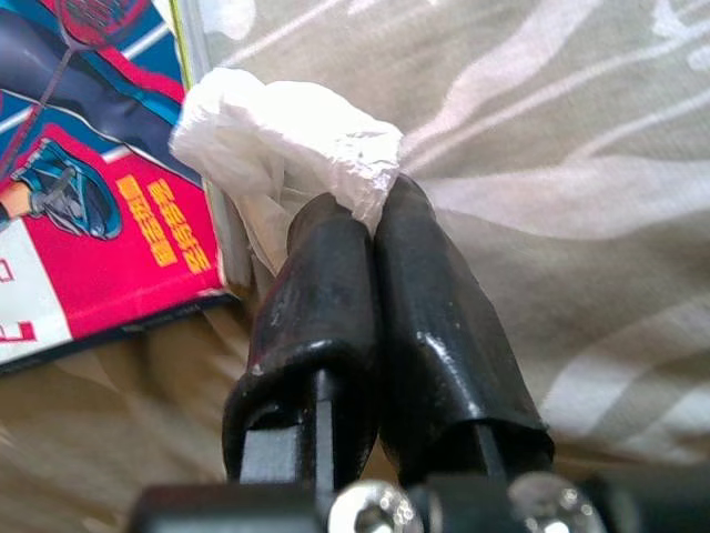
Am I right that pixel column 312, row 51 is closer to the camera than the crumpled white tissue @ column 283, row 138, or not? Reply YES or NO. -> NO.
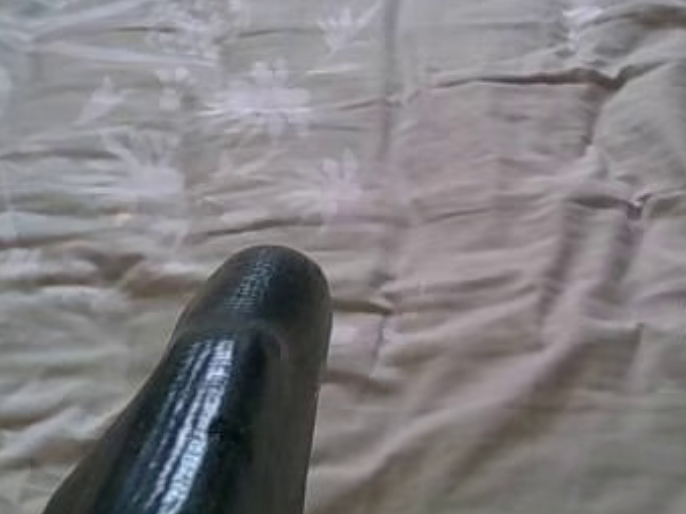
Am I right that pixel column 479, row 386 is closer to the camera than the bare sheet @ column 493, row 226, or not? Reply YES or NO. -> YES.
